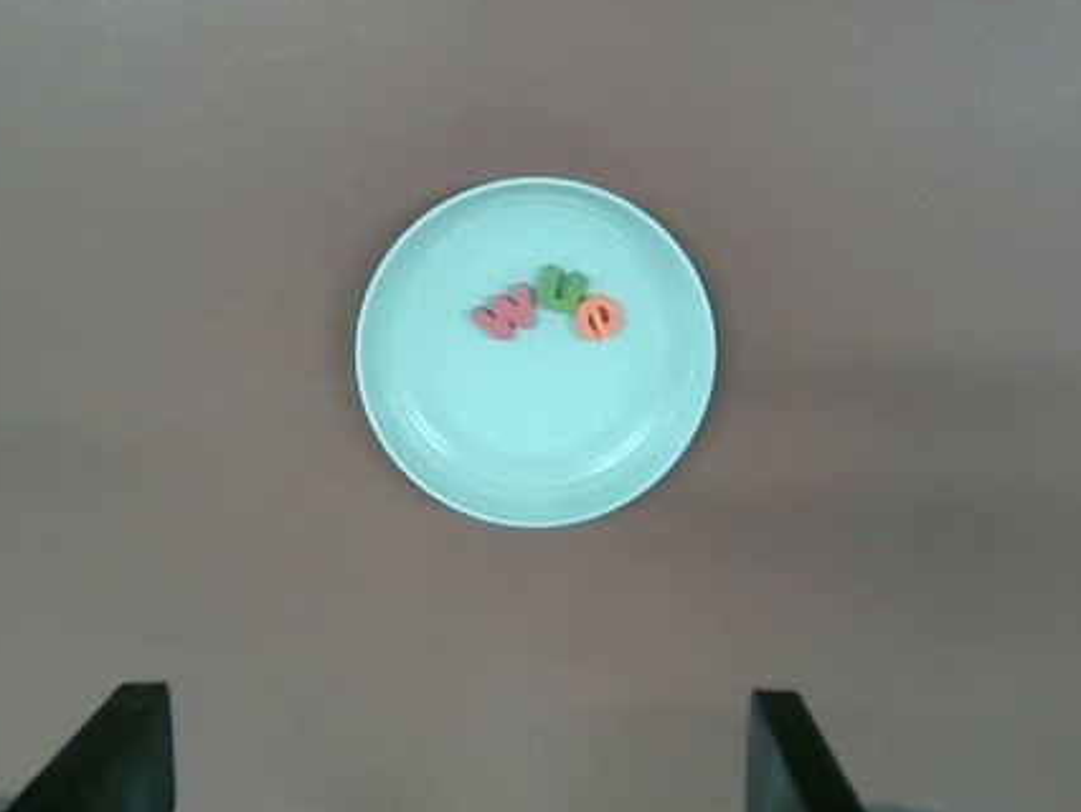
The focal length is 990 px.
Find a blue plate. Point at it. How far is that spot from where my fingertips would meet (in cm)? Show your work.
Where the fingertips would meet: at (469, 711), depth ≈ 16.4 cm
Blue plate: at (536, 427), depth ≈ 57.3 cm
Ahead = object depth − fingertip depth = 57.3 − 16.4 = 40.9 cm
Right of the fingertips ≈ 1.2 cm
Down from the fingertips ≈ -1.7 cm
Distance = √(ahead² + right² + down²) = √(40.9² + 1.2² + (-1.7)²) = 41.0 cm
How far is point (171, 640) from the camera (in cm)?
61.6
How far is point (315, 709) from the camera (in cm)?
62.7
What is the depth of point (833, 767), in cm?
12.2
